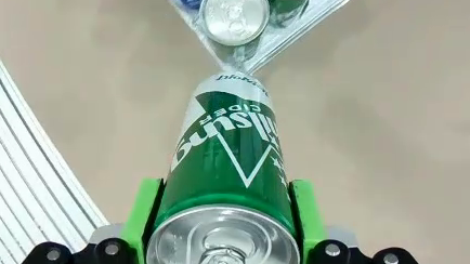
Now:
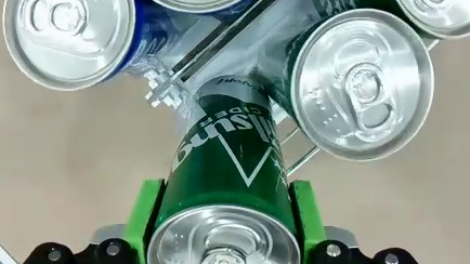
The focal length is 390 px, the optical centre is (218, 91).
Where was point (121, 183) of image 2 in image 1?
[161, 95]
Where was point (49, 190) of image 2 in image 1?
[106, 101]
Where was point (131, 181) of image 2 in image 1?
[168, 94]
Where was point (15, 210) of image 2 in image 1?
[74, 117]
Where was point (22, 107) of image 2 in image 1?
[99, 41]
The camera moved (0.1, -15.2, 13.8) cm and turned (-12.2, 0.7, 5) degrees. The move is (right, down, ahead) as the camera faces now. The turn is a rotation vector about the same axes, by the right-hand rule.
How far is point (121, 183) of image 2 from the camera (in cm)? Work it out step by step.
Match in image 1: (161, 95)
Lens distortion: small
Without the rotation = (161, 95) rotated by (12.2, -0.7, -5) degrees = (152, 16)
Disparity in y = 16 - 183 = -167 px
Pixels from centre = 16 - 91 = -75 px
Depth = (focal length * move down - pixels from centre * move ahead) / disparity = (390 * (-15.2) - (-75) * 13.8) / (-167) = (-5928 - (-1035)) / (-167) = -4893 / (-167) = 29.3 cm
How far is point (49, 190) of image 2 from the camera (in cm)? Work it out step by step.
Match in image 1: (106, 101)
Lens distortion: too large to triangulate
Estimated depth ~ 29.4 cm
